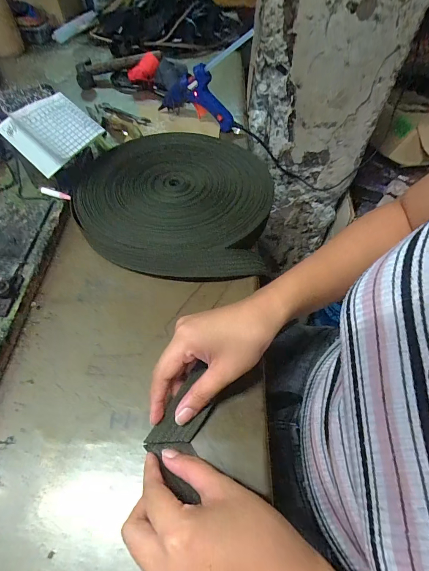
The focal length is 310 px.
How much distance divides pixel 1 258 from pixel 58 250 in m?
0.059

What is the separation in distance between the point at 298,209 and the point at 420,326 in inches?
20.75

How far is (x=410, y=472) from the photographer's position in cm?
14.8

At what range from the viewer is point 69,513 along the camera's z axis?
23.3cm

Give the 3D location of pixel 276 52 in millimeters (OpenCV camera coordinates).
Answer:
(89, -333, 444)

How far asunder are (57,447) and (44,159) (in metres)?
0.312

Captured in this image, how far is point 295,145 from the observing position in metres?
0.545

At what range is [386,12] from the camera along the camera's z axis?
0.396m

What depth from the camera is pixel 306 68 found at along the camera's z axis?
0.450 metres

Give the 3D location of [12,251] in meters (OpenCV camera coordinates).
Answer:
(-0.234, -0.039, 0.362)

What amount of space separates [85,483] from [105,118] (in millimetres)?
564

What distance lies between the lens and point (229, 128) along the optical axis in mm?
562

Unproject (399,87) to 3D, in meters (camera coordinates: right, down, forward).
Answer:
(0.295, -0.317, 0.498)

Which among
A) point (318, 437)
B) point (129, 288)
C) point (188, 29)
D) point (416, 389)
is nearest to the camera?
point (416, 389)

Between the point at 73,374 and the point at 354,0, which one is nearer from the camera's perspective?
the point at 73,374

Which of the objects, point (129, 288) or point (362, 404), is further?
point (129, 288)

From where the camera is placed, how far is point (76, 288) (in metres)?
0.353

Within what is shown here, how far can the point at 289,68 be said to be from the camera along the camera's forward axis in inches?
17.91

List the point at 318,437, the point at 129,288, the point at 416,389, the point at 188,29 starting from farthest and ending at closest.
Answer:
the point at 188,29 → the point at 129,288 → the point at 318,437 → the point at 416,389

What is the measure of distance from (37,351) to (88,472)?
12.7 cm

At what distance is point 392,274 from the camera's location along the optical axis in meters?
0.197

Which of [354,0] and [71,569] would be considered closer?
[71,569]

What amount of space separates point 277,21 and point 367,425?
1.615ft
